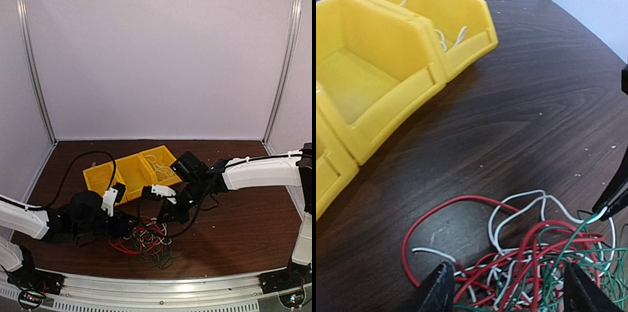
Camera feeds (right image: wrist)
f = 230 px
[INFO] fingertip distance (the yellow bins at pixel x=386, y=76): 24.0 cm
